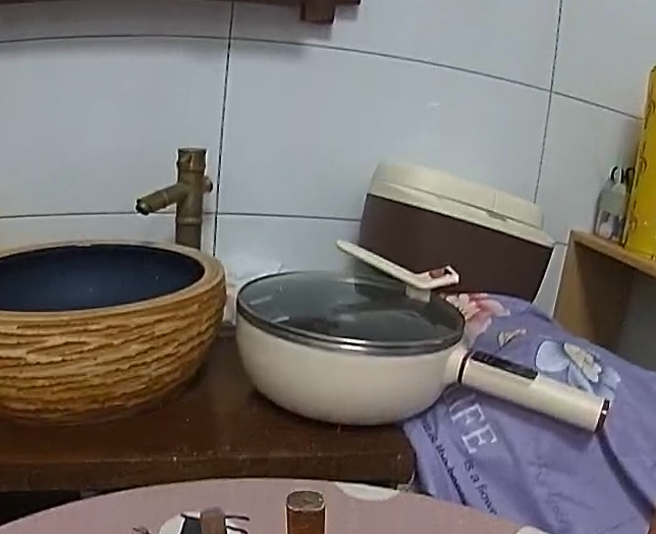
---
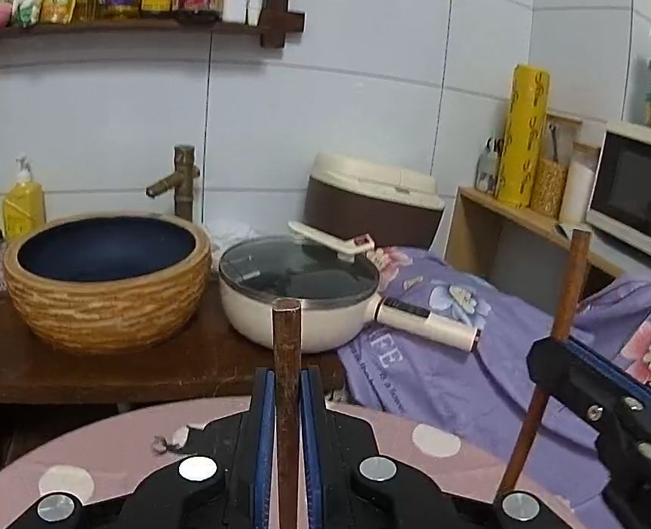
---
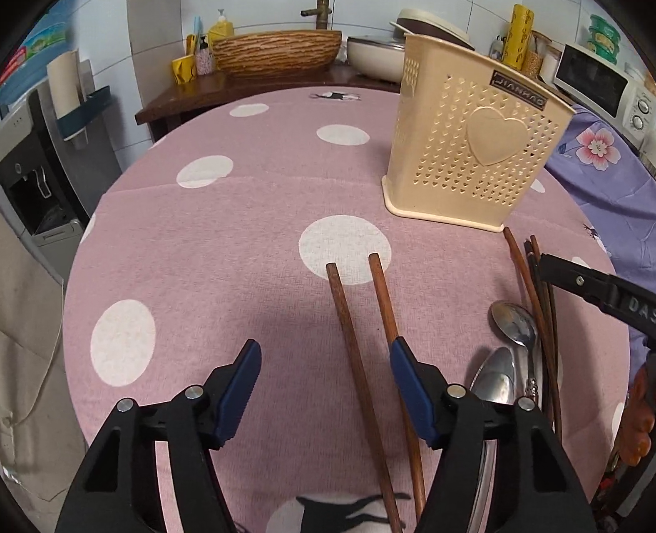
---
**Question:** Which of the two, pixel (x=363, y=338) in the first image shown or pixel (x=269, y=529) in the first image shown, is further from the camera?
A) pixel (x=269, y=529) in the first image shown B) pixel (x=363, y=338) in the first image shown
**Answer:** B

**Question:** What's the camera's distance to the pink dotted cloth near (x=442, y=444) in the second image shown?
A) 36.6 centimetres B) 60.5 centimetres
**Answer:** B

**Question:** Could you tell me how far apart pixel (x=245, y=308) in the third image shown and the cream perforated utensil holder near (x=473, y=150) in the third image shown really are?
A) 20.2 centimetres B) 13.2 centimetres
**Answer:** A

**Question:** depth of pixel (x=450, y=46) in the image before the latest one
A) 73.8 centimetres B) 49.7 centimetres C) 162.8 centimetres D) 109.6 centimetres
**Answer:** D

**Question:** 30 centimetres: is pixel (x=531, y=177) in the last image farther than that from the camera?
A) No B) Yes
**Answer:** A

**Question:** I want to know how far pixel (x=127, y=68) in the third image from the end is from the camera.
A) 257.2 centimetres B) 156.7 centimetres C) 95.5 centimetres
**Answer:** C

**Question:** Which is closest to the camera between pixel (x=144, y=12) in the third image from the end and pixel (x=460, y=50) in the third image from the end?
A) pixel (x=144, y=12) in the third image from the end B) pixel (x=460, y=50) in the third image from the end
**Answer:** A

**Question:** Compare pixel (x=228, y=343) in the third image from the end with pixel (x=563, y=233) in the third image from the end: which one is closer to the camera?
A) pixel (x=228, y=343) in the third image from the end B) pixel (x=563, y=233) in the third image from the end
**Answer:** A

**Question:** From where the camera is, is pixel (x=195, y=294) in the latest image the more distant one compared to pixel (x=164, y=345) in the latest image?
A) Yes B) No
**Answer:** A

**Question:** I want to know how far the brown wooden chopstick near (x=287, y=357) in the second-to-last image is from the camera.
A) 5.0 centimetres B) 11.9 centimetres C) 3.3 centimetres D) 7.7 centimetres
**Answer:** B

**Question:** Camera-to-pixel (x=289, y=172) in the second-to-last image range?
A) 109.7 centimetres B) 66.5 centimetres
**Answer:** A

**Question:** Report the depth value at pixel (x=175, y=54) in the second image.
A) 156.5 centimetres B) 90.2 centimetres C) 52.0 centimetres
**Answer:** B

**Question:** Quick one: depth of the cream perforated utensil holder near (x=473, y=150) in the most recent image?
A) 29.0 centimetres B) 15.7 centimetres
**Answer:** B

